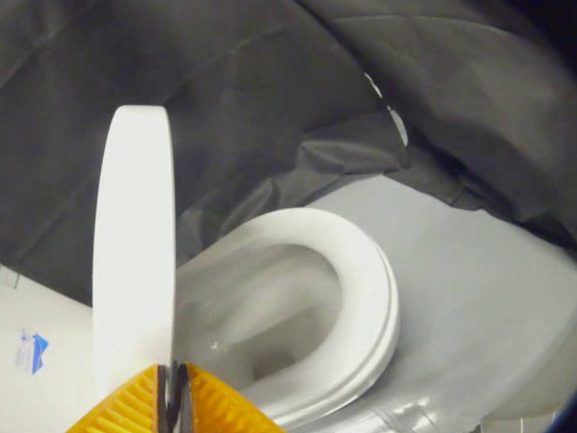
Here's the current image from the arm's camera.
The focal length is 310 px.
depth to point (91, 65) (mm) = 578
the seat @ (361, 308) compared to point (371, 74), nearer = seat @ (361, 308)
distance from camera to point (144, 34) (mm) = 610
